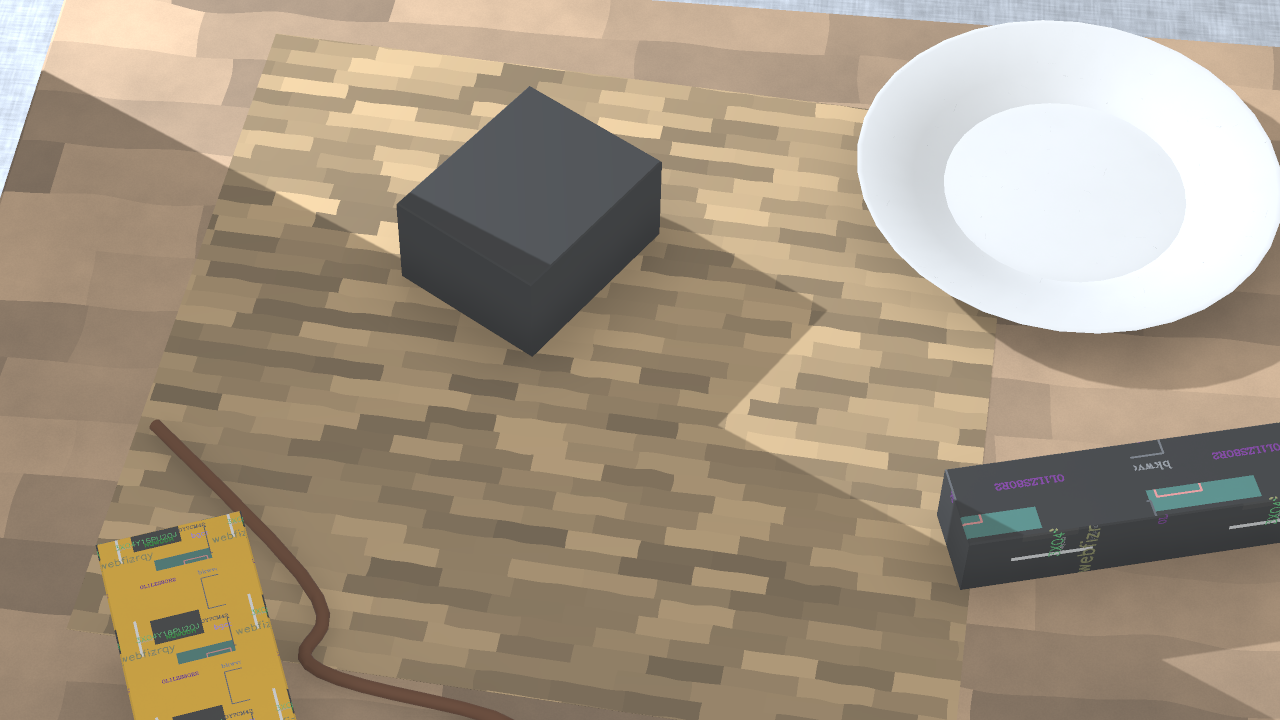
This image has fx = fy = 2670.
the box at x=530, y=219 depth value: 138cm
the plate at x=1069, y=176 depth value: 148cm
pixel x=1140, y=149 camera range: 149cm
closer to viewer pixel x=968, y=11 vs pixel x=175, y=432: pixel x=175, y=432
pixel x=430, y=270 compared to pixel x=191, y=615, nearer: pixel x=191, y=615
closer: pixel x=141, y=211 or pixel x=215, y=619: pixel x=215, y=619
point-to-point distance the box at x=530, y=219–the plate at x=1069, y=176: 31cm
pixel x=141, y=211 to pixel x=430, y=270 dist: 17cm
